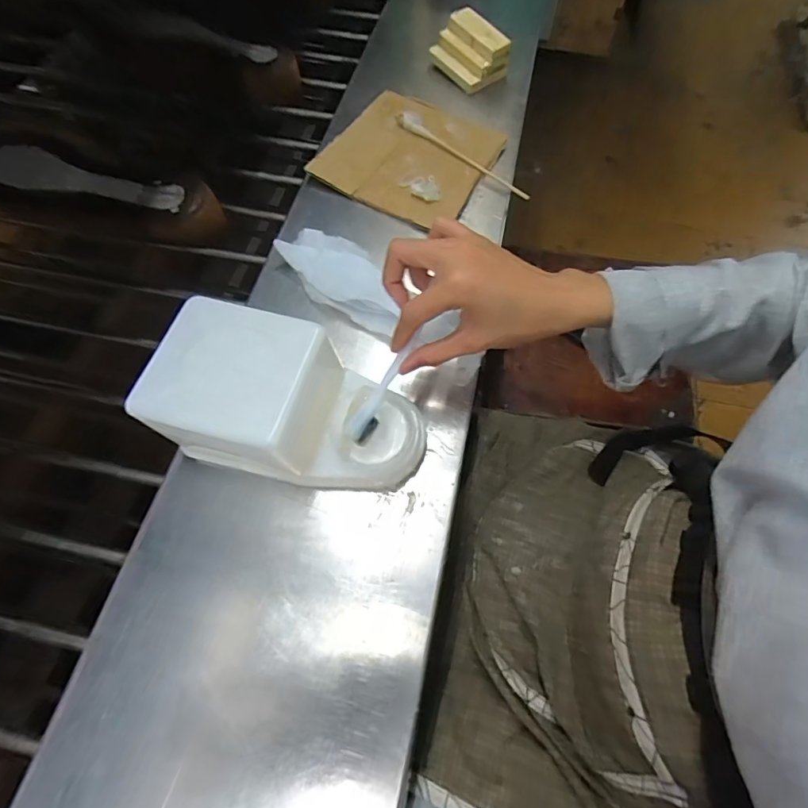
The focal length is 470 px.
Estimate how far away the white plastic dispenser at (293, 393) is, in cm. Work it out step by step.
Edge pixels: (139, 376), (427, 445)
Physical size: about 22.5 cm
Size in the image = sqrt((427 - 139)^2 + (445 - 376)^2) = 296 px
Depth = focal length * physical size / size in the image = 470 * 22.5 / 296 = 35.7 cm
